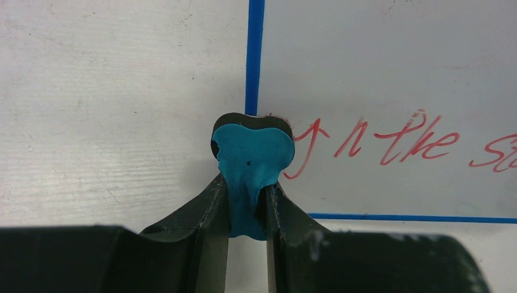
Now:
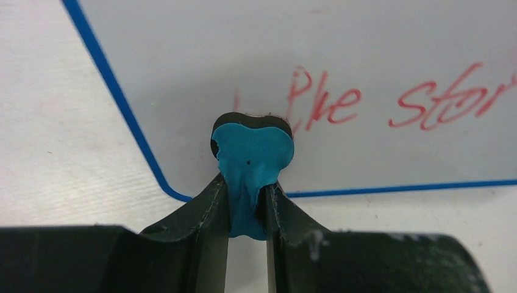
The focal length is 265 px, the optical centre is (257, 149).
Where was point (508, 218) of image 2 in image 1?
[502, 239]
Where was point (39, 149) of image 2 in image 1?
[126, 107]
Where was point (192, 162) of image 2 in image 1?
hidden
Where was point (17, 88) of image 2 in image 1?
[111, 45]
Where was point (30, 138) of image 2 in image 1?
[118, 94]
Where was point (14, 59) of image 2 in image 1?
[111, 17]
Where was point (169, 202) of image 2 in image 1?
hidden
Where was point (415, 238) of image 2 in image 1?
on the gripper
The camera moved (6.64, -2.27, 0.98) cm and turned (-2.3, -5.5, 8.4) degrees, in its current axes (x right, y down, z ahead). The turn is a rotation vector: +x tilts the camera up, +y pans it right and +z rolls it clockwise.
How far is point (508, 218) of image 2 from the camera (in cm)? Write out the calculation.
Same point in image 1: (502, 239)
Lens distortion: small
With the camera's turn undone = (502, 239) rotated by (2.3, 5.5, -8.4) degrees = (562, 194)
Shift in x = 562 - 508 = 54 px
Pixels from centre = 562 - 257 = 305 px
Depth = (focal length * move right - pixels from centre * move ahead) / shift = (265 * 6.64 - 305 * 0.98) / 54 = (1759.6 - 298.9) / 54 = 1460.7 / 54 = 27.1 cm
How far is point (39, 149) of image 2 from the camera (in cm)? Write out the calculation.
Same point in image 1: (126, 107)
Lens distortion: small
With the camera's turn undone = (126, 107) rotated by (2.3, 5.5, -8.4) degrees = (150, 115)
Shift in x = 150 - 39 = 111 px
Pixels from centre = 150 - 257 = -107 px
Depth = (focal length * move right - pixels from centre * move ahead) / shift = (265 * 6.64 - (-107) * 0.98) / 111 = (1759.6 - (-104.86)) / 111 = 1864.46 / 111 = 16.8 cm
